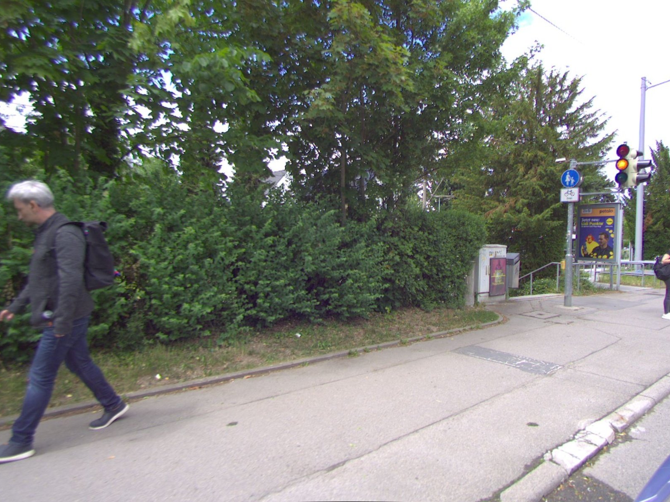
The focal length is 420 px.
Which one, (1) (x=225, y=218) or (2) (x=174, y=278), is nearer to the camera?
(2) (x=174, y=278)

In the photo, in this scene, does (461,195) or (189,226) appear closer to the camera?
(189,226)

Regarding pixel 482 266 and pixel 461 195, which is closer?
pixel 482 266

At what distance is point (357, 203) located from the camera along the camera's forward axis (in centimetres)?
726

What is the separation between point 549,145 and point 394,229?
27.6ft

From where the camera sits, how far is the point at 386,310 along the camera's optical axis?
7.60m

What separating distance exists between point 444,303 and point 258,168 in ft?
15.4

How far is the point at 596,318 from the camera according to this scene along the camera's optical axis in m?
8.23

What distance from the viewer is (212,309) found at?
5.53 metres

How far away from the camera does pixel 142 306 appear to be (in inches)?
200

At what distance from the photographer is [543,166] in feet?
41.1

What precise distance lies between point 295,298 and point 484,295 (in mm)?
5395

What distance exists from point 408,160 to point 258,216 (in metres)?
3.62

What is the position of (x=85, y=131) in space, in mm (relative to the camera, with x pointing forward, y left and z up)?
(5875, 3446, 1595)

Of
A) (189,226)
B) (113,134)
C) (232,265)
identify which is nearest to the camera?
(189,226)

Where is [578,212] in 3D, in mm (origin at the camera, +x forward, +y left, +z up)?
(14740, -8854, 1340)

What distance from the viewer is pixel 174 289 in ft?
16.0

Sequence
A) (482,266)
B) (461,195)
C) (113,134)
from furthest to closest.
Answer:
(461,195) → (482,266) → (113,134)

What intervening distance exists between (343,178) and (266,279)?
7.74 feet

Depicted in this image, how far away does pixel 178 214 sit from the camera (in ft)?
16.9

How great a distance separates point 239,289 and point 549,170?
10.7 meters

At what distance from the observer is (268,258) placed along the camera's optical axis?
6.16 m

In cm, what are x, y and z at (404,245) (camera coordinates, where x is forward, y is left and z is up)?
(746, -125, 9)
